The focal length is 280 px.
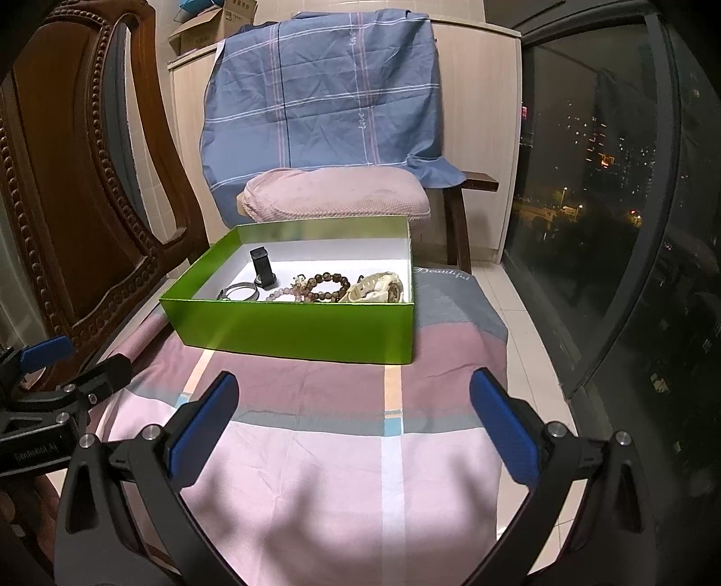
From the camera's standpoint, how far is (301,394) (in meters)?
0.238

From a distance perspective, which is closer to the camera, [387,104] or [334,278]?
[334,278]

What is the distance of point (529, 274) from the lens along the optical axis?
97.7cm

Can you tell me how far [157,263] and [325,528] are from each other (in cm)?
36.4

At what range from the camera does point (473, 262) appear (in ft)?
4.117

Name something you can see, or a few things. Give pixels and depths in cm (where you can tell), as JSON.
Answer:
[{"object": "pink cushion", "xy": [334, 196], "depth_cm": 47.2}, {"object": "black watch", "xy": [262, 266], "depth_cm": 36.2}, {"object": "silver bangle", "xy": [239, 291]}, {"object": "green box", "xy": [293, 327], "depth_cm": 24.4}, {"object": "cream watch", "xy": [376, 287], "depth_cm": 29.4}, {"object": "dark window", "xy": [630, 203]}]

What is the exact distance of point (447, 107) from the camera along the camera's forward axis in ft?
2.799

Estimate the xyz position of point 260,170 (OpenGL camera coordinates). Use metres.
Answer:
(-0.356, 0.462, -0.923)

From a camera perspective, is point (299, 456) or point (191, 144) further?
point (191, 144)

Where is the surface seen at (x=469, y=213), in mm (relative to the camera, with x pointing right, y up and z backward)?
(498, 350, -1112)

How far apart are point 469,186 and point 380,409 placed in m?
0.843

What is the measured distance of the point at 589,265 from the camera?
0.594 m

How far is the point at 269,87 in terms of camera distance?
0.823 metres

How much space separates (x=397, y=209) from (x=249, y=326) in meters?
0.296

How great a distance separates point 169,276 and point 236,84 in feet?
3.211

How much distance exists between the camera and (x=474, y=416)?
7.83 inches

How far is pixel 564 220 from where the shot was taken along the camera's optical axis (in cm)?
72.2

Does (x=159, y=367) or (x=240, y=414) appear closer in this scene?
(x=240, y=414)
